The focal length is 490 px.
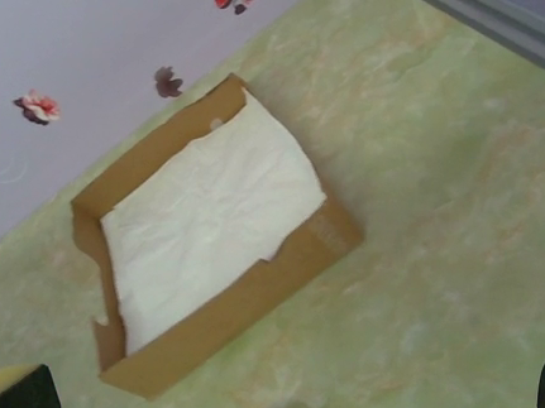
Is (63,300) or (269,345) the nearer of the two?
(269,345)

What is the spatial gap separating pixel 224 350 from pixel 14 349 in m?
0.261

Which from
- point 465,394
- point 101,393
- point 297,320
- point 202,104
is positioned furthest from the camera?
point 202,104

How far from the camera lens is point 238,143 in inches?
18.10

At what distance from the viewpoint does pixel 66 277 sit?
52.1cm

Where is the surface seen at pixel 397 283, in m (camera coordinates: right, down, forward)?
(0.083, 0.053, 0.325)

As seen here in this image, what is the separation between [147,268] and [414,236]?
228 millimetres

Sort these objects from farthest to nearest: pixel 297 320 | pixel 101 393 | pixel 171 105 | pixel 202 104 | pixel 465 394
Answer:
pixel 171 105
pixel 202 104
pixel 101 393
pixel 297 320
pixel 465 394

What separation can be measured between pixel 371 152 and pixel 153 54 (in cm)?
30.1

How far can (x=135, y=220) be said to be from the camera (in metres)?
0.474

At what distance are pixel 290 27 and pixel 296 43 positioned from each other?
0.118 ft

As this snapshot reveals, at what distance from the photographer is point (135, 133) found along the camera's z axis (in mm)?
607

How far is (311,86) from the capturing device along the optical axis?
0.481 m

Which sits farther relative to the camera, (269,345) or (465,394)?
(269,345)

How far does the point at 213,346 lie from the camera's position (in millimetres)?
362

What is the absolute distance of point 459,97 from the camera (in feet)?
1.246

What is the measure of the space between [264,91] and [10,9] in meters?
0.263

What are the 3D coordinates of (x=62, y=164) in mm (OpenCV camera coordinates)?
(-257, -48, 609)

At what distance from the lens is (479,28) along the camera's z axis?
16.77 inches

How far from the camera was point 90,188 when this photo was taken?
483mm

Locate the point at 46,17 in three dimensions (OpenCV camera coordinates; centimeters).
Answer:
(-23.1, -19.1, 50.1)

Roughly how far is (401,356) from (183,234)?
214 millimetres

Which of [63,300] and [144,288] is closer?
[144,288]
